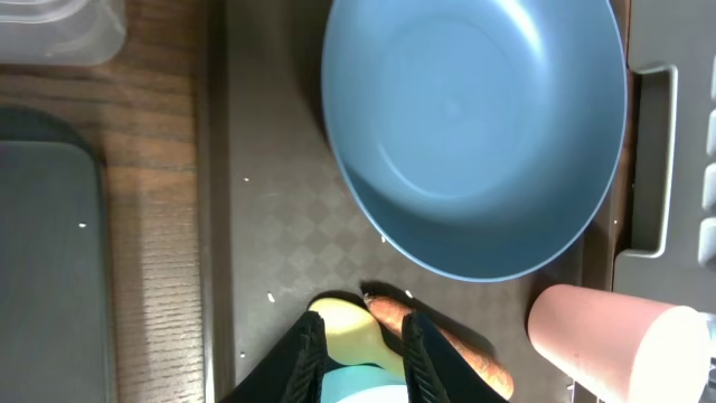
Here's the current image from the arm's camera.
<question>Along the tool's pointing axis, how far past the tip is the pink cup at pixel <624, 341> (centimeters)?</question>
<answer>8 centimeters</answer>
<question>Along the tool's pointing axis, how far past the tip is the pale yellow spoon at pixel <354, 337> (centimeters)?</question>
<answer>9 centimeters</answer>
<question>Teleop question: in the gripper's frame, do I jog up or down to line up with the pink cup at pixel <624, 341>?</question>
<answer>down</answer>
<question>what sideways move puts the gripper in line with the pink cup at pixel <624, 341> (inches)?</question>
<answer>6 inches to the right</answer>
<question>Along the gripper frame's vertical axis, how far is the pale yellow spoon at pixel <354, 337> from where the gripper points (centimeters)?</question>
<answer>10 centimeters down</answer>
